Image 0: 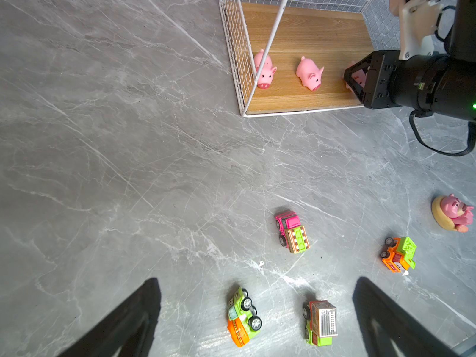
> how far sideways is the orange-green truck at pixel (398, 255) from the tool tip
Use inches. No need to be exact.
8 inches right
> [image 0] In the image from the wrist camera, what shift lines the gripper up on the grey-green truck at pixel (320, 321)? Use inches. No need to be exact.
3 inches right, 7 inches down
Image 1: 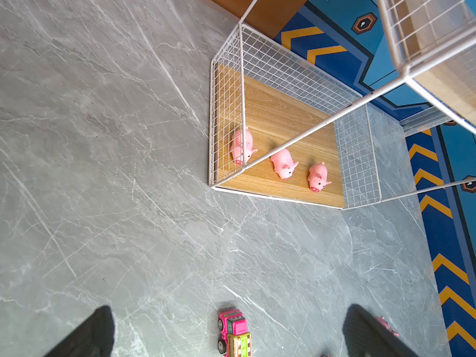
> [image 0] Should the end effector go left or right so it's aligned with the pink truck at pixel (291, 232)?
right
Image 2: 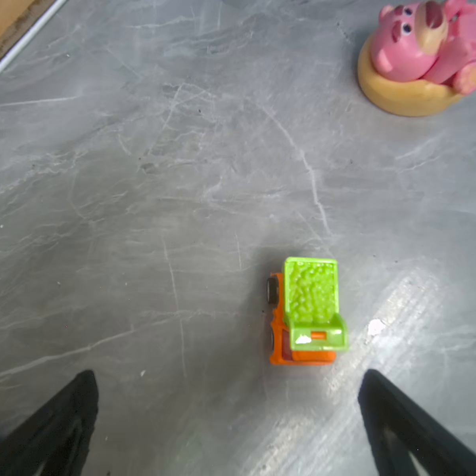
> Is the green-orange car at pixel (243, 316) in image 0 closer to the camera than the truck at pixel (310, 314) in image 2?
no
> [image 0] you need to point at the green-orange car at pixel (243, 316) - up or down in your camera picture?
down
